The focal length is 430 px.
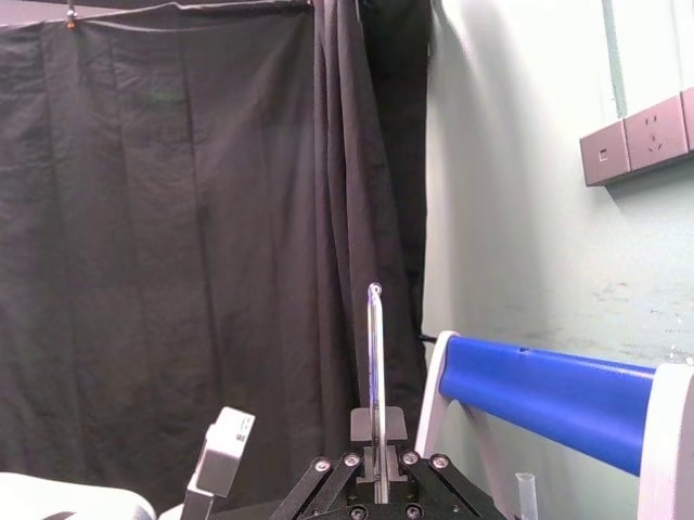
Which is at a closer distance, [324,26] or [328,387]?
[328,387]

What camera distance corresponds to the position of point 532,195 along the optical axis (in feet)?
2.99

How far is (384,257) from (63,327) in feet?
2.94

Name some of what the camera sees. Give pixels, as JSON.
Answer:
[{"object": "thermometer", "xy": [376, 369]}]

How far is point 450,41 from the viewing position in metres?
1.18

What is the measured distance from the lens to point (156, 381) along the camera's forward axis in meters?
1.16

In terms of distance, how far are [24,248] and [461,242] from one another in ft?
3.93

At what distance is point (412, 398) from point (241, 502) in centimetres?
61.7

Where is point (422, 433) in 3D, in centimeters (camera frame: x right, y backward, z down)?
(8.4, -50.5, 19.9)

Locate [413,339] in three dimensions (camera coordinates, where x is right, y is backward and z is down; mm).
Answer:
(138, -947, 161)

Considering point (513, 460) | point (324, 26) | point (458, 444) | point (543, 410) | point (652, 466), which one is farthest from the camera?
point (458, 444)

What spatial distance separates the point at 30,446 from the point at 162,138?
90.2cm

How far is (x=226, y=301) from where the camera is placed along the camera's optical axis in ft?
3.85

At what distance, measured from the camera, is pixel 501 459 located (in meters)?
0.53

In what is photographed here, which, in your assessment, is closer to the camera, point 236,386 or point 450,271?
point 236,386

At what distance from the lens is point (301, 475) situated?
3.800 feet

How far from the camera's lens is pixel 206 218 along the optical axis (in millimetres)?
1180

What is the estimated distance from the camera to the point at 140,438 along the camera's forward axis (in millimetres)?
1146
